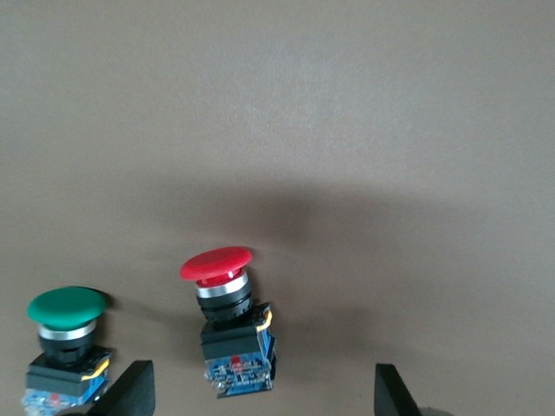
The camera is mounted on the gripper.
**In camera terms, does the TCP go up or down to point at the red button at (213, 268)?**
up

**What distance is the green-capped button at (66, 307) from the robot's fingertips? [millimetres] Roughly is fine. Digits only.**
123

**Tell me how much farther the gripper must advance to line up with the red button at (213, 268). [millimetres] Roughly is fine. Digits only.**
31

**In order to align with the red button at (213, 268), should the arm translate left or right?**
left

